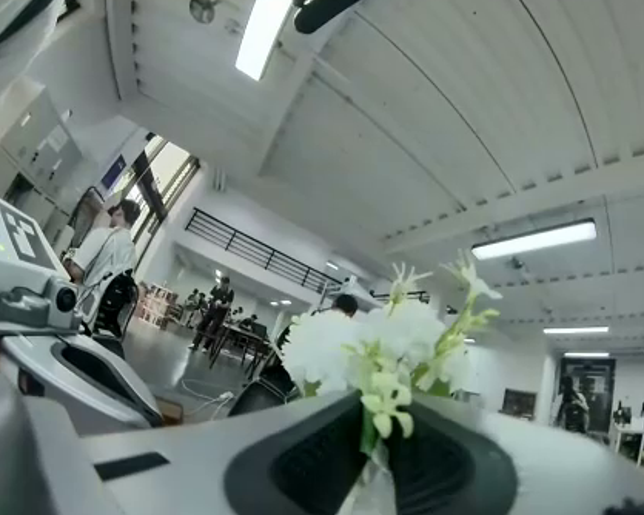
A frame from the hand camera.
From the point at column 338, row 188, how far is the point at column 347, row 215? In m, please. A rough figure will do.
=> roughly 0.5 m
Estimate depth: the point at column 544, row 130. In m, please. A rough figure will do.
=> roughly 1.1 m
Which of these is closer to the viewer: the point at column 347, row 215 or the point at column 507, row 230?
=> the point at column 507, row 230
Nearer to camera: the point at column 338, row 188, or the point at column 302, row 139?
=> the point at column 302, row 139
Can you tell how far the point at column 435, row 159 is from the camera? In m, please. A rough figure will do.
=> roughly 1.8 m
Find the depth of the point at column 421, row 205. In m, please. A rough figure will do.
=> roughly 2.4 m
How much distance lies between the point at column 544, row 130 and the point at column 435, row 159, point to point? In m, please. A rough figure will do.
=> roughly 0.9 m
